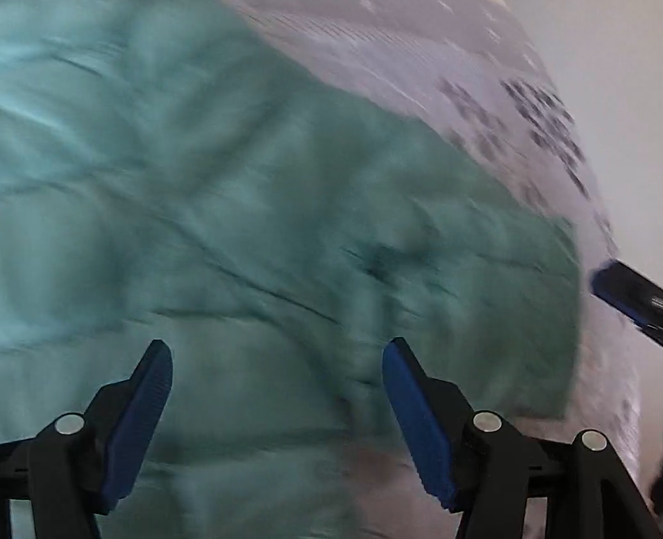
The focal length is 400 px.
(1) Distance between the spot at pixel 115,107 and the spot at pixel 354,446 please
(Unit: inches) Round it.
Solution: 8 inches
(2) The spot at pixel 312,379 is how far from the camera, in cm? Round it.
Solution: 17 centimeters
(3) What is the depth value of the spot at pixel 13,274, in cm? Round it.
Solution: 12 centimeters
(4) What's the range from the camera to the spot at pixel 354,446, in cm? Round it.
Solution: 19 centimeters
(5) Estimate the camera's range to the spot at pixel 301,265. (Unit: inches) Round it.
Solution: 7 inches
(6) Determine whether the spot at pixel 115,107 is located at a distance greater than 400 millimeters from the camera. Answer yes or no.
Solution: No
